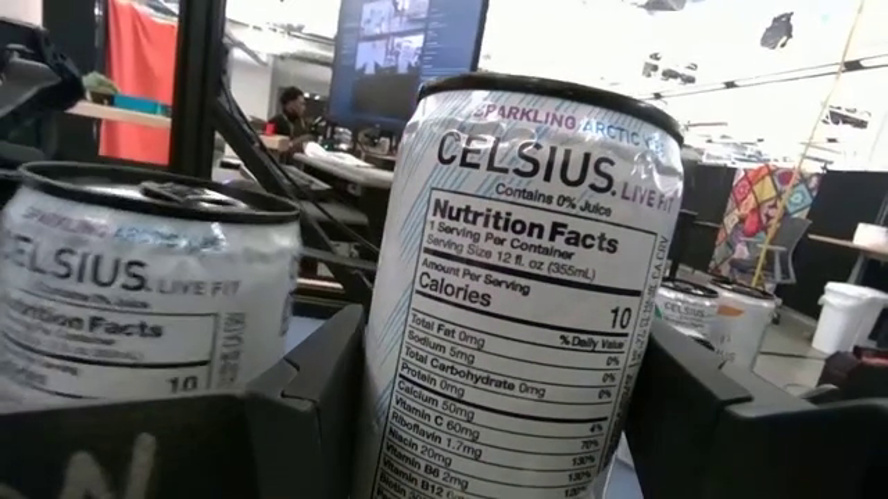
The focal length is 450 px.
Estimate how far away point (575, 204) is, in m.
0.070
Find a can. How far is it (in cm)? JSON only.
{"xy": [534, 203], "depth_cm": 7.0}
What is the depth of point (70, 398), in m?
0.084
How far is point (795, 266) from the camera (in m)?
4.397
